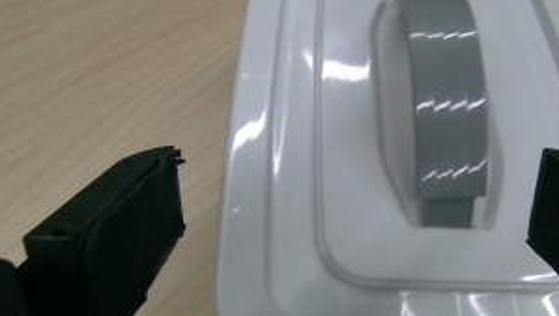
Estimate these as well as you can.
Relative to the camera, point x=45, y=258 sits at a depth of 6.5 cm.
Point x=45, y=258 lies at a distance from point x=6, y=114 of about 31.9 cm.
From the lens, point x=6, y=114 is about 32.9 cm away.
